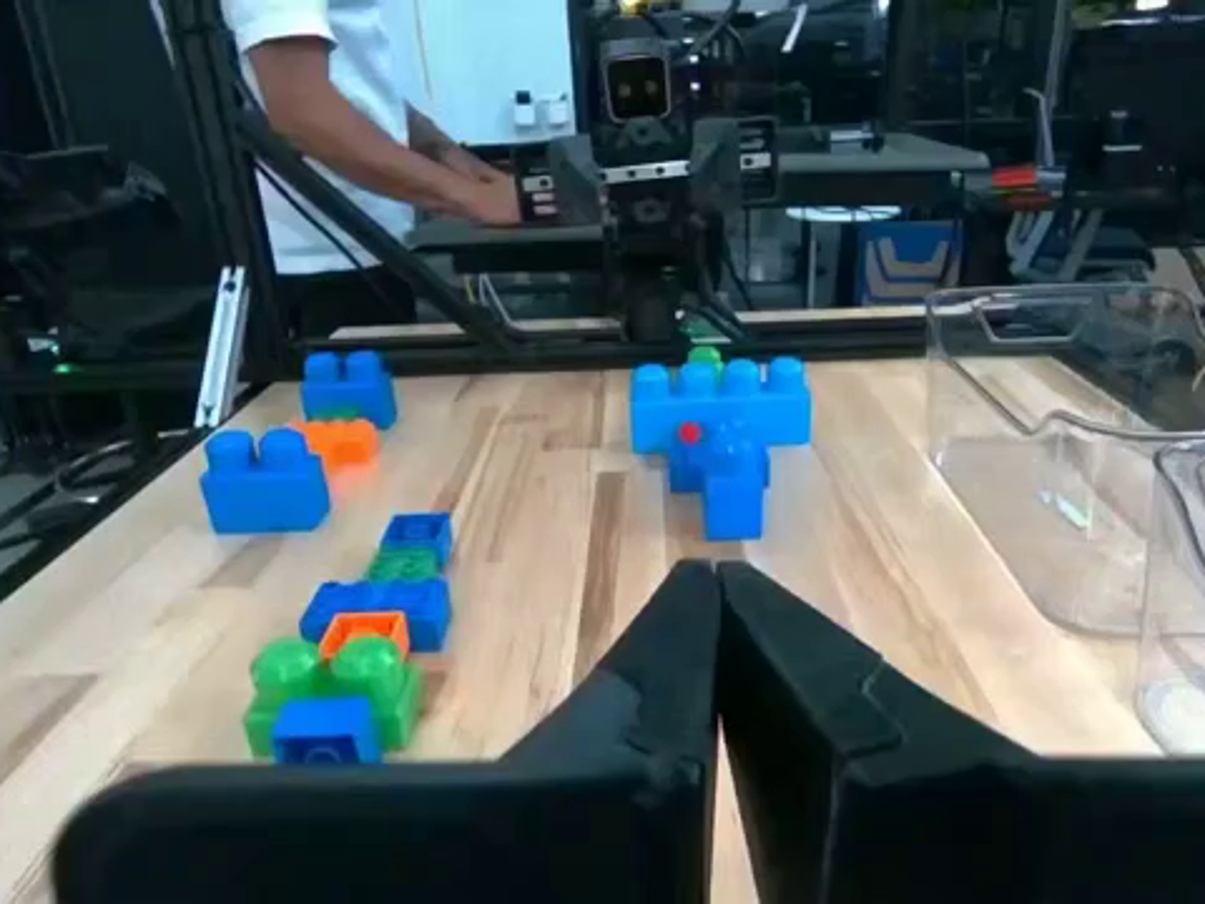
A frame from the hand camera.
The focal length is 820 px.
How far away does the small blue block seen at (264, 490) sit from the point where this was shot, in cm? approx. 48.2 cm
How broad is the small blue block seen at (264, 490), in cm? approx. 7.1 cm
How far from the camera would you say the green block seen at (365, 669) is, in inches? approx. 12.8 in
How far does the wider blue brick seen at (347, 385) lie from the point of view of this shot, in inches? approx. 24.9 in
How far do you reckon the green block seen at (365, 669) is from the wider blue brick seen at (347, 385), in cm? approx. 35.8 cm
